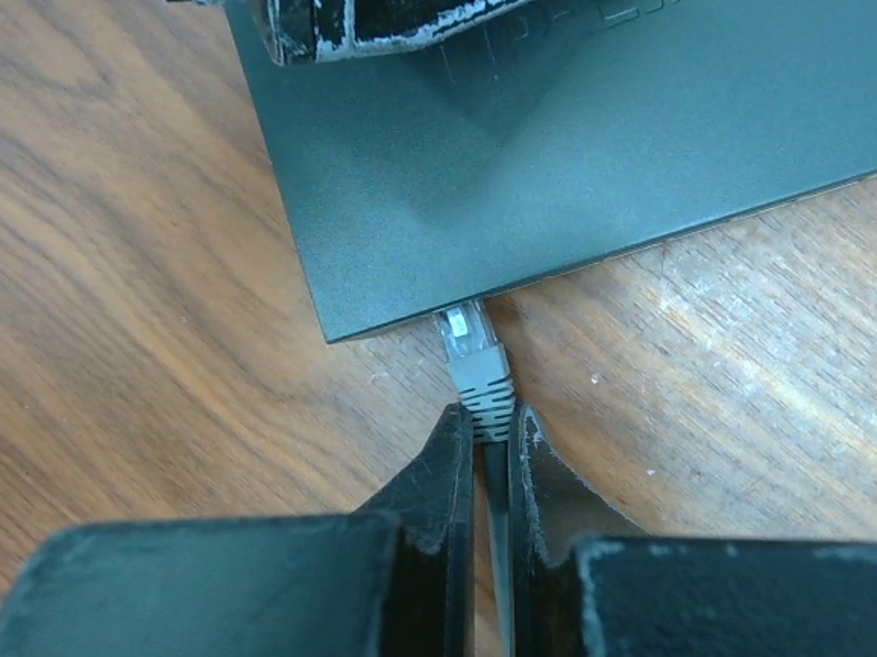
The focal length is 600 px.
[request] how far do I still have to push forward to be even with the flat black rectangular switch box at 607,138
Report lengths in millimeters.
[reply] Still 28 millimeters.
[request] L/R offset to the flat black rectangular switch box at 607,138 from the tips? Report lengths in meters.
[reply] Looks like 0.024 meters right.
